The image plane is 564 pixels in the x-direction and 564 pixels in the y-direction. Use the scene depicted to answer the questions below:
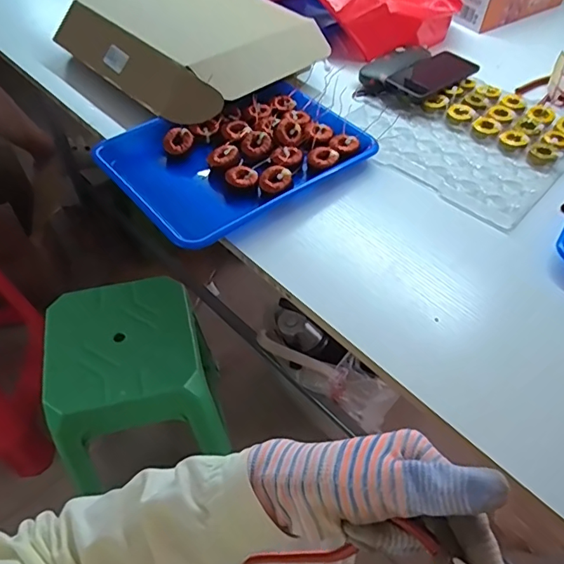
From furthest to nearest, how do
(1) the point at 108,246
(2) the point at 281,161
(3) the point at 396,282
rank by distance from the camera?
(1) the point at 108,246 → (2) the point at 281,161 → (3) the point at 396,282

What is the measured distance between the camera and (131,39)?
0.725 m

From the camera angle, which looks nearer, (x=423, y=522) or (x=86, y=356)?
(x=423, y=522)

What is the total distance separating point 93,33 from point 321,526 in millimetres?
802

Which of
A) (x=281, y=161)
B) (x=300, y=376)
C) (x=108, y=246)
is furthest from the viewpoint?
(x=108, y=246)

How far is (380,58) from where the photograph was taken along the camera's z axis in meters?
0.828

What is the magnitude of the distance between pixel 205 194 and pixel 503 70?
1.984 ft

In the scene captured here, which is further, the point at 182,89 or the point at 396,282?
the point at 182,89

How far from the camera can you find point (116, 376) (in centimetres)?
78.8

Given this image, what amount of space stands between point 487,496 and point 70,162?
1483 mm

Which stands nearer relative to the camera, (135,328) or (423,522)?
(423,522)

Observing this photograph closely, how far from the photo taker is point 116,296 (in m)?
0.880

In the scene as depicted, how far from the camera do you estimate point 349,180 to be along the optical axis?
2.181ft

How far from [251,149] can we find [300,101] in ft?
0.496

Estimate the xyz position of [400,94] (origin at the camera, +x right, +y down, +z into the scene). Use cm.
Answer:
(18.9, -29.9, 77.4)

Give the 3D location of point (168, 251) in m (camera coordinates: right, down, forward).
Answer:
(-0.331, -0.088, 1.419)

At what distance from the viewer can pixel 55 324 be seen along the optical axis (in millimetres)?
850

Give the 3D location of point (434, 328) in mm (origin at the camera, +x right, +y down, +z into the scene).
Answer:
(165, 51, 526)

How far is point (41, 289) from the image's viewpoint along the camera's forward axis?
1384 mm

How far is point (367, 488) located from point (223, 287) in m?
1.243

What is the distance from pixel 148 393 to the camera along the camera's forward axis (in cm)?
77.8

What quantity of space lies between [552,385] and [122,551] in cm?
41.5

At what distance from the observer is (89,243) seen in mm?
1358
